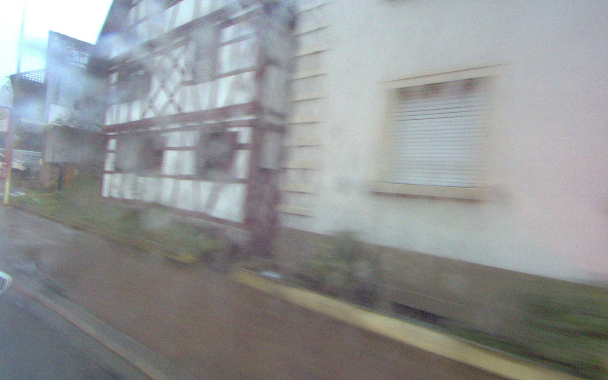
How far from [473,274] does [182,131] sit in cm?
732

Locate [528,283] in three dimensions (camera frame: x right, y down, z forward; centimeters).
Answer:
(233, 86, 326)

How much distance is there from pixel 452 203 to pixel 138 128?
9.37 metres

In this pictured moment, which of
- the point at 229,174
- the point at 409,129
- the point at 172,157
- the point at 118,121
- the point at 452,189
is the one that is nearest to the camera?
the point at 452,189

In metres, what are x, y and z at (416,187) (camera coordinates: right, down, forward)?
(1.47, -0.14, 4.12)

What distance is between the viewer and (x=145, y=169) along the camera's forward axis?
9.27 metres

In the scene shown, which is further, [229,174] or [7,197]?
[7,197]

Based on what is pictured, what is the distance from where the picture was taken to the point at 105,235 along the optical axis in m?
6.68

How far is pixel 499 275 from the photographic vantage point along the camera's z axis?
3.41 meters

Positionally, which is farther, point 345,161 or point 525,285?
point 345,161

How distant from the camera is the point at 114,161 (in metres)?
10.6

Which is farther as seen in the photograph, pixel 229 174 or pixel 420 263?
pixel 229 174

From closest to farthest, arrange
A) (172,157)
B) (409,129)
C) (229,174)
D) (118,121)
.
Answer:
(409,129) → (229,174) → (172,157) → (118,121)

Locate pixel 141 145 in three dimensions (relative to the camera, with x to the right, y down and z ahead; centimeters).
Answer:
(-495, -152, 940)

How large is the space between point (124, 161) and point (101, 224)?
10.8 ft

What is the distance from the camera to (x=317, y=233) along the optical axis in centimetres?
501

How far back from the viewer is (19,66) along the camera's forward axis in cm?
957

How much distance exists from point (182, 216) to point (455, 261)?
19.7ft

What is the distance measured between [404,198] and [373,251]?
2.70 ft

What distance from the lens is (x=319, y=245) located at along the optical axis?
4.29 metres

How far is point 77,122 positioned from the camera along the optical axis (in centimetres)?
1198

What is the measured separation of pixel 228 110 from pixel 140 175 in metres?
4.21

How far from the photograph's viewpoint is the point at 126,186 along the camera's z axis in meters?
9.72
